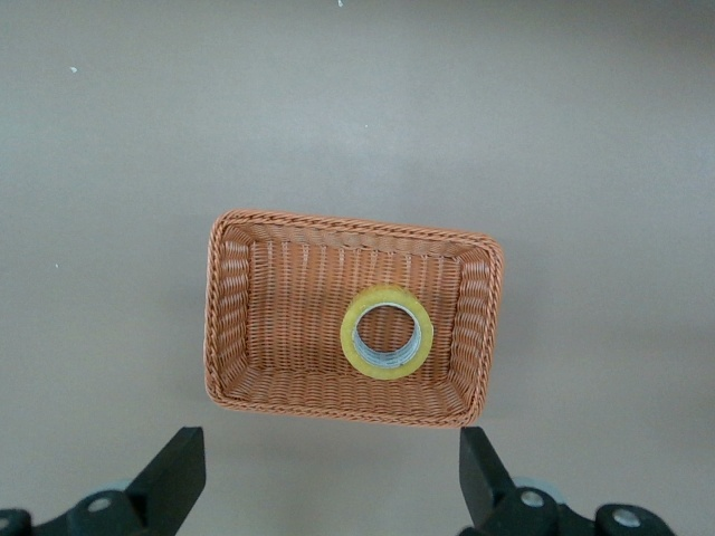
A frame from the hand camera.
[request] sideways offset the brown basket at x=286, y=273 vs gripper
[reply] 86mm left
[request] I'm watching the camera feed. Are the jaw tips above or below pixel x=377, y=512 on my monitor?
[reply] Above
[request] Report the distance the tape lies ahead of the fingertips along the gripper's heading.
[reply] About 358mm
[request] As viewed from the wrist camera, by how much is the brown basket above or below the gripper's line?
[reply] 27mm up
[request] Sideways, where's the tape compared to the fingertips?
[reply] 35mm right
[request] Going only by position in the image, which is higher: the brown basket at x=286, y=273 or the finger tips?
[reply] The brown basket at x=286, y=273
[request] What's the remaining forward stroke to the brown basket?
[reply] About 400mm
